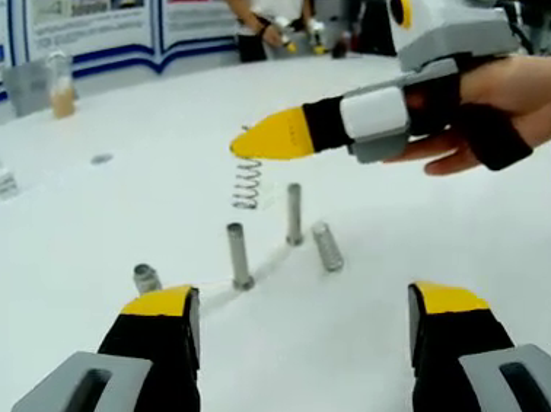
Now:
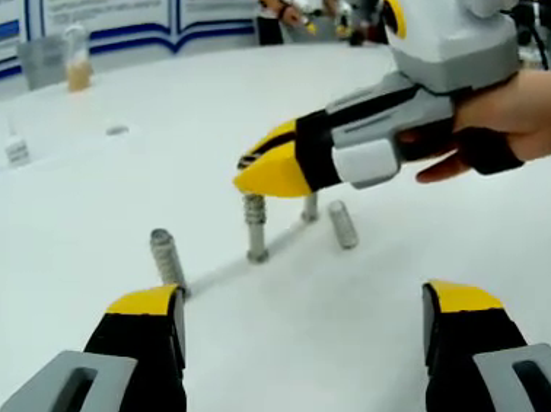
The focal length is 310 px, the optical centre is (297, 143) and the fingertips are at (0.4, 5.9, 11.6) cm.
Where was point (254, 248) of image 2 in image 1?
[239, 276]
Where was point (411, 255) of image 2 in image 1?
[398, 271]
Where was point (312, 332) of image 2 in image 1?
[301, 354]
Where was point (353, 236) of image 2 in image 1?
[338, 258]
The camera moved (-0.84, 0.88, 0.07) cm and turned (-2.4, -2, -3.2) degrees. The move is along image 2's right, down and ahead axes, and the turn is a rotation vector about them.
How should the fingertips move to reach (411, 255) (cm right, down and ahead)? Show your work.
In image 1: (398, 271)
Lens distortion: too large to triangulate
Depth ≈ 23.1 cm
Right of the camera ≈ 9.4 cm
Down from the camera ≈ 9.3 cm
Offset = (right, down, depth) - fingertips = (9.4, 9.3, 23.1) - (0.4, 5.9, 11.6) = (9.0, 3.4, 11.5) cm
Between the fingers? no
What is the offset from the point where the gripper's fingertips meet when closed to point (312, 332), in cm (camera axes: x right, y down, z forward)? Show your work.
In image 1: (301, 354)
Lens distortion: too large to triangulate
Depth ≈ 16.8 cm
Right of the camera ≈ 0.9 cm
Down from the camera ≈ 11.9 cm
Offset = (right, down, depth) - fingertips = (0.9, 11.9, 16.8) - (0.4, 5.9, 11.6) = (0.5, 6.0, 5.2) cm
Between the fingers? no
